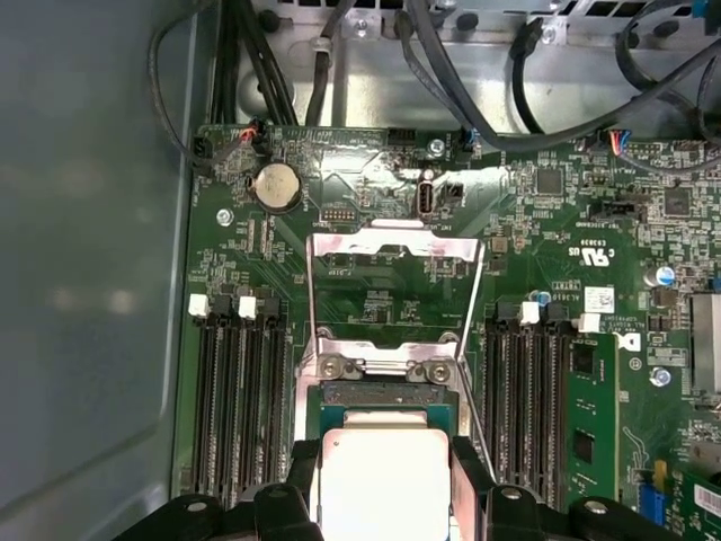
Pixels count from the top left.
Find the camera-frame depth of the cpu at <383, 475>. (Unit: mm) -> Estimated at 146 mm.
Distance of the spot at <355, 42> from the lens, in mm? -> The spot at <355, 42> sits about 223 mm away.
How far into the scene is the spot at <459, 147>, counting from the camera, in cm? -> Approximately 19.2 cm.
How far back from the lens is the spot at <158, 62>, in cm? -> 17.1 cm.
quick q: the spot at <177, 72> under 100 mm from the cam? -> No
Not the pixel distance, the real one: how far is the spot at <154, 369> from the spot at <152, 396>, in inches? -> roughly 0.4 in
